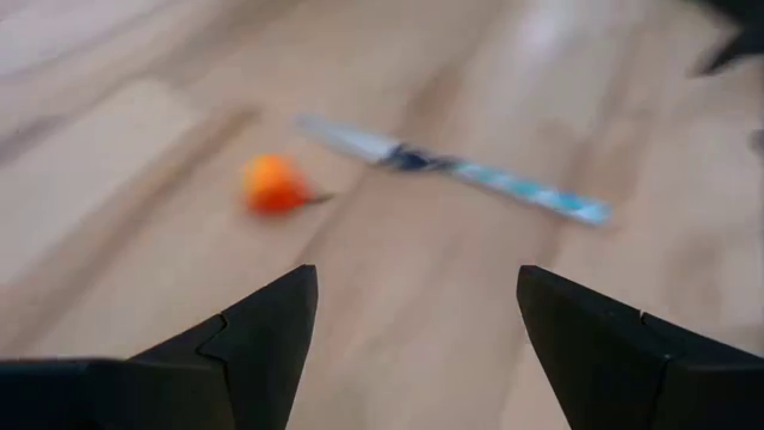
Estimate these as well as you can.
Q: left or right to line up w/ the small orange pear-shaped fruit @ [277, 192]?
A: left
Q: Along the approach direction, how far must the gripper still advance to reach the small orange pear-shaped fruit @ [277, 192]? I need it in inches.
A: approx. 3.6 in
